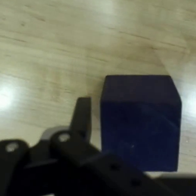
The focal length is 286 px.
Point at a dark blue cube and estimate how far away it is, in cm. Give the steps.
Position in the image: (140, 131)
Opposite edges: (100, 122), (180, 123)
Span in the image = sqrt((180 - 100)^2 + (123 - 122)^2) = 80 px
Real span ≈ 4.8 cm
Depth = focal length * real span / span in the image = 286 * 4.8 / 80 = 17.2 cm
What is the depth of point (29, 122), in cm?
23.6
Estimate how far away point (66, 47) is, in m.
0.215
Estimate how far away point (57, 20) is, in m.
0.209
